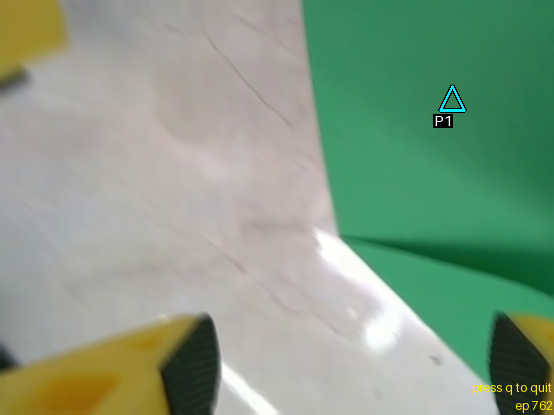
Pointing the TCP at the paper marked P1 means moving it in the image up.
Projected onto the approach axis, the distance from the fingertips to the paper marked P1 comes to 0.082 m.
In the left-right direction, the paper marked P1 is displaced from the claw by 0.032 m to the right.
